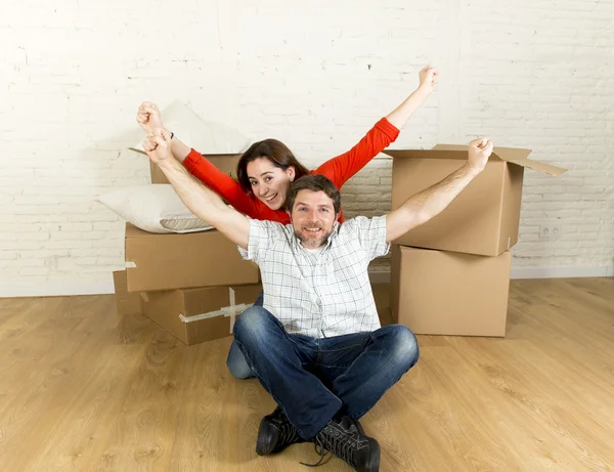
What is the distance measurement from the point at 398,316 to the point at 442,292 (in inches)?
9.1

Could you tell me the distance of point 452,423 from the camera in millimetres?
1607

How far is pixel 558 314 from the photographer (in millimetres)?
2625

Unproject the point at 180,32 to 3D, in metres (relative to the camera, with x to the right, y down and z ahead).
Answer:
(-0.70, -1.13, 2.84)

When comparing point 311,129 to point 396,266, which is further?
point 311,129

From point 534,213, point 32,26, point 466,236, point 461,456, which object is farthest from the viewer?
point 534,213

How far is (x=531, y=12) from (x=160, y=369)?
286 cm

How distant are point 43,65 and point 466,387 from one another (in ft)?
8.71

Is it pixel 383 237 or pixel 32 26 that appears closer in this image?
pixel 383 237

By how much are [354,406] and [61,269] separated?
7.27ft

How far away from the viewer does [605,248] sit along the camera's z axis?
134 inches

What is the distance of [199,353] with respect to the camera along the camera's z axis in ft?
7.11

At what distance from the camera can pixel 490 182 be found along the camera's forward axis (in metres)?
2.12

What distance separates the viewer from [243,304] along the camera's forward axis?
236 centimetres

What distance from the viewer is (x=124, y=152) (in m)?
2.93

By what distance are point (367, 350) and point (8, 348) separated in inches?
65.1

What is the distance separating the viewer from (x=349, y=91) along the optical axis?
3.01 m

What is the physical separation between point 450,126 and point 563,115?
2.40ft

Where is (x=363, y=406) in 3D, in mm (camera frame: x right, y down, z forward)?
(166, 500, 1500)

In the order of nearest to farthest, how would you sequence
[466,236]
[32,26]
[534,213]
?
[466,236] → [32,26] → [534,213]

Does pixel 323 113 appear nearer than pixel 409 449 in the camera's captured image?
No

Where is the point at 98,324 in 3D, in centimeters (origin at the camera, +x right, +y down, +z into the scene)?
(-103, 43, 254)

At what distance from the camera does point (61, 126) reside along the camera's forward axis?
9.36 feet
